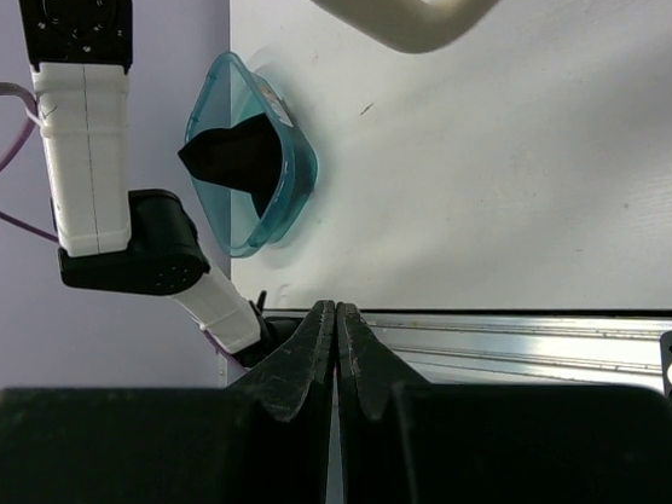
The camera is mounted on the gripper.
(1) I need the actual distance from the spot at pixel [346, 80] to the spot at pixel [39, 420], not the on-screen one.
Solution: 74.1 cm
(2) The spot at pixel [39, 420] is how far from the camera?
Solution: 3.3 cm
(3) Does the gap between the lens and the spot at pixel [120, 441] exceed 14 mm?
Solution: yep
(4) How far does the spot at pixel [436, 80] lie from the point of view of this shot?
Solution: 58.9 cm
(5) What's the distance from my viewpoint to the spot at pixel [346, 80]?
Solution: 72.0 cm
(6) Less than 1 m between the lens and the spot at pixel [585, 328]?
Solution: yep
